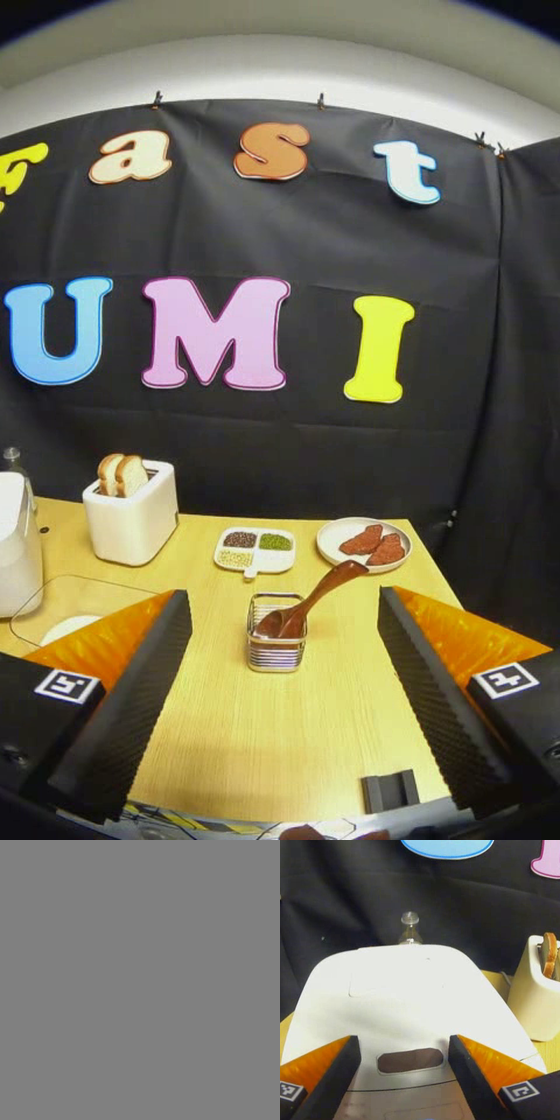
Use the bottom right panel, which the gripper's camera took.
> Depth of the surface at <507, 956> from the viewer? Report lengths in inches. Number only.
23.8
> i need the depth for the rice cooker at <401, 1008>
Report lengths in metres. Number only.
0.217
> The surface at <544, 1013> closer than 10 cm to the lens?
No.
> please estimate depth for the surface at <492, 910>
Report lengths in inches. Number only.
20.7
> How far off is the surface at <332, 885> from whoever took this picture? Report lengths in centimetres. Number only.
56.6
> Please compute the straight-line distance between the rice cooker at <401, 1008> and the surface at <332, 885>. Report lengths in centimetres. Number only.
59.6
